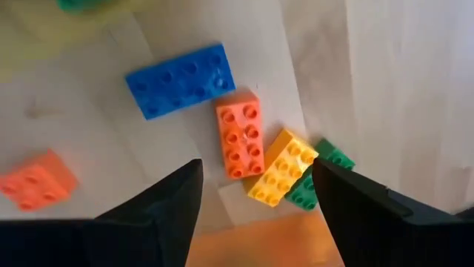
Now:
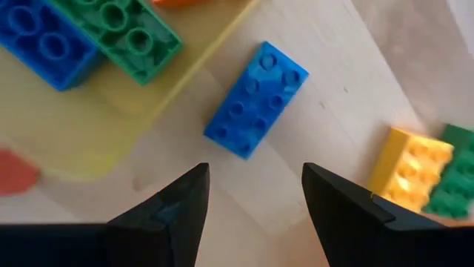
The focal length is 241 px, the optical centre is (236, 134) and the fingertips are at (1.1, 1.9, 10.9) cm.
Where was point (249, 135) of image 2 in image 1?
[164, 101]
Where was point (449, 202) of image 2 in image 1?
[304, 194]
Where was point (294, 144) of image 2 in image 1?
[203, 123]
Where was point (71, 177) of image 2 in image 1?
out of view
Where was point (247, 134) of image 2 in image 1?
[163, 99]
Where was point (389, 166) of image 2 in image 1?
[271, 157]
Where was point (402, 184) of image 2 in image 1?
[275, 173]
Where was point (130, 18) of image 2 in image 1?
out of view
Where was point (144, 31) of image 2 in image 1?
out of view
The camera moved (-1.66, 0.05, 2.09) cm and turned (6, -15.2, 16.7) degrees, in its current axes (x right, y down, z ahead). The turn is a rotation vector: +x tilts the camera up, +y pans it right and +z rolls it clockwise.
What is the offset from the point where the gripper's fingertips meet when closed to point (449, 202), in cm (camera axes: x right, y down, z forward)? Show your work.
Match in image 1: (304, 194)
Lens distortion: small
Without the rotation = (304, 194) rotated by (-6, 15.2, -16.7) degrees = (405, 195)
Parallax in x = 405 - 449 = -44 px
Pixels from centre = 405 - 236 = 169 px
Depth = (focal length * move right - pixels from centre * move ahead) / parallax = (241 * (-1.66) - 169 * 2.09) / (-44) = (-400.06 - 353.21) / (-44) = -753.27 / (-44) = 17.1 cm
Right of the camera ~ 15.3 cm
Down from the camera ~ 4.9 cm
Offset = (right, down, depth) - fingertips = (15.3, 4.9, 17.1) - (1.1, 1.9, 10.9) = (14.2, 3.0, 6.2) cm
Between the fingers? no
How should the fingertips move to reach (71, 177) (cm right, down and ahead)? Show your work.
Match in image 1: out of view, so can't triangulate
Estimated depth ~ 16.6 cm
Right of the camera = (x - centre x) * depth / focal length = (71 - 236) * 16.6 / 241 = -11.4 cm
Down from the camera = (y - centre y) * depth / focal length = (177 - 134) * 16.6 / 241 = 3.0 cm
Offset = (right, down, depth) - fingertips = (-11.4, 3.0, 16.6) - (1.1, 1.9, 10.9) = (-12.5, 1.1, 5.7) cm
Between the fingers? no
